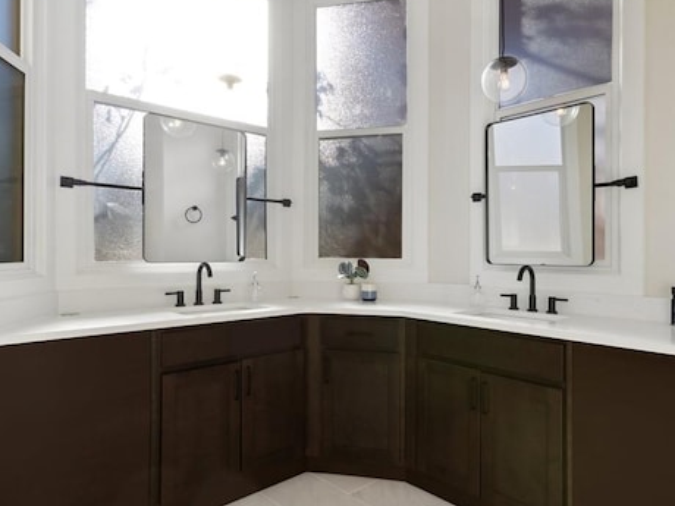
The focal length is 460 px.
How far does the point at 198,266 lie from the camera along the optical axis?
9.05 feet

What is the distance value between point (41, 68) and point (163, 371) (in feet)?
5.11

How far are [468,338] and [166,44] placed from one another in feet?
7.76

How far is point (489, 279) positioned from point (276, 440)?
4.86 feet

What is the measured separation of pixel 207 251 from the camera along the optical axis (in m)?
2.82

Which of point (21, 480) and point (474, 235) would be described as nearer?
point (21, 480)

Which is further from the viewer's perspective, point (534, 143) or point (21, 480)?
point (534, 143)

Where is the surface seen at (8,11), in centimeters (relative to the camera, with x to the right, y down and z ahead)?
(-146, -108, 214)

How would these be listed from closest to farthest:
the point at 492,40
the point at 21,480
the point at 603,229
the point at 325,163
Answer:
the point at 21,480 < the point at 603,229 < the point at 492,40 < the point at 325,163

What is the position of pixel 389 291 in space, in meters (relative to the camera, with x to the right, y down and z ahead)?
(0.34, 0.25, 2.94)

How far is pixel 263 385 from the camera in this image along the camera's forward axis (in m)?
2.46

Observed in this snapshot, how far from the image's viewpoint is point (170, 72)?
274cm

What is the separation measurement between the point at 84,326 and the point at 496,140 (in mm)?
2243

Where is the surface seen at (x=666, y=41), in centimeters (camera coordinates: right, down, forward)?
(149, -96, 193)

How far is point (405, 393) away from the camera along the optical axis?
245 centimetres

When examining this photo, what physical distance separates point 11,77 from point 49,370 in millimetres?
1300

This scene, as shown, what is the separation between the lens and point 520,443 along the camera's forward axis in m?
1.96

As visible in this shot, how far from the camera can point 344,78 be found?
3.11 meters

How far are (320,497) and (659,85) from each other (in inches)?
102

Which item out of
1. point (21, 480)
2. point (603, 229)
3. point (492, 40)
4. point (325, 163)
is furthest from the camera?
point (325, 163)

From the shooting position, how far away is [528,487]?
193 cm

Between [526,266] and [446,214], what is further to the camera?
[446,214]

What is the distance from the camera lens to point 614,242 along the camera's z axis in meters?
2.13
